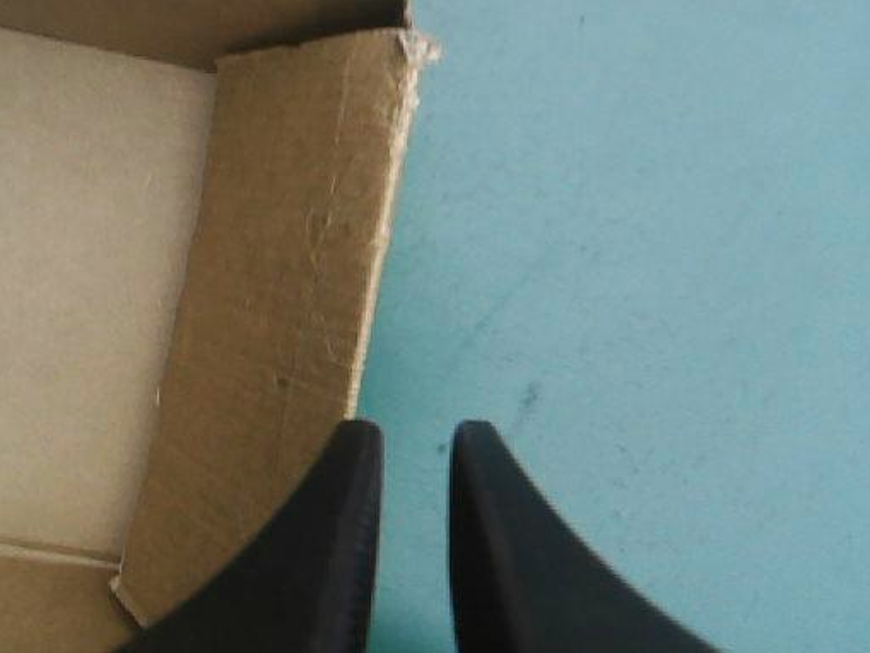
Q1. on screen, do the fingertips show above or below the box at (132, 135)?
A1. below

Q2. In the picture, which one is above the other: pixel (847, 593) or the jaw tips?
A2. the jaw tips

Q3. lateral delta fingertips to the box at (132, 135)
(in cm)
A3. 9.7 to the left

